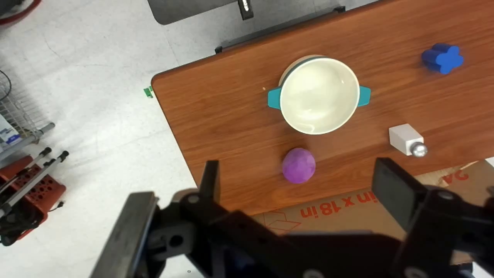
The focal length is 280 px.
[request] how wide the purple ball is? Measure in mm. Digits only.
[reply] 63
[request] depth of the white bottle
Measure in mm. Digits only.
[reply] 471
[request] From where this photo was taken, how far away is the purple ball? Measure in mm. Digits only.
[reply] 533
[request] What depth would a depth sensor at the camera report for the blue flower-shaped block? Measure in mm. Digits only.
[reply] 442
